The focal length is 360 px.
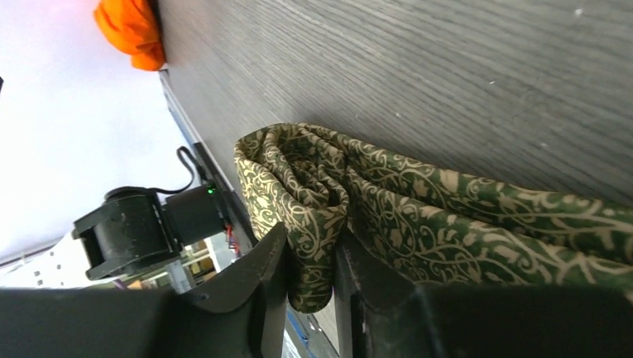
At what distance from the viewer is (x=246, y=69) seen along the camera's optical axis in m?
0.227

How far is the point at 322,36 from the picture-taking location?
13.7 centimetres

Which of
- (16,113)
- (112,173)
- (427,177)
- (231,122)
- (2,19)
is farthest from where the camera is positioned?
(112,173)

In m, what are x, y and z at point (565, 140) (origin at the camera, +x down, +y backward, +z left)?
(-0.008, -0.072, -0.050)

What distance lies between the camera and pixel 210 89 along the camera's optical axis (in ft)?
1.085

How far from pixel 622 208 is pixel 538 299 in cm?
4.2

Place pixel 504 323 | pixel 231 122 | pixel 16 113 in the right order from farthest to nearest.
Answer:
1. pixel 16 113
2. pixel 231 122
3. pixel 504 323

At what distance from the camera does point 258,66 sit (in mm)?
206

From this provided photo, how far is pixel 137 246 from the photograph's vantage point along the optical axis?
0.358m

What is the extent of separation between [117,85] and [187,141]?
6.00 inches

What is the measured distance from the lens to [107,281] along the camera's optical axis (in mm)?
366

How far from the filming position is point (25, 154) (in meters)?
0.578

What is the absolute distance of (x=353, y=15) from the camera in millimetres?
117

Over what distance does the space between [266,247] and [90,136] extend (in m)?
0.636

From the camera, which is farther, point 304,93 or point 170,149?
point 170,149

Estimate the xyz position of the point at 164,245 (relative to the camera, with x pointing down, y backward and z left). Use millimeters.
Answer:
(71, -375, 161)

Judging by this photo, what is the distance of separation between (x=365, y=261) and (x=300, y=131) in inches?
2.94

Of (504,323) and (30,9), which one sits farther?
(30,9)

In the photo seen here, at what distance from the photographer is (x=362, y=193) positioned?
4.80 inches

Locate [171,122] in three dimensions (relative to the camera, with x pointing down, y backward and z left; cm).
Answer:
(-10.6, -67.8, 27.4)

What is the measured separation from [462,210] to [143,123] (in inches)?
26.41

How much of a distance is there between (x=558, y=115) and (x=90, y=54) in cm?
63.9

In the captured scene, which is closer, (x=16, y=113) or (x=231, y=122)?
(x=231, y=122)
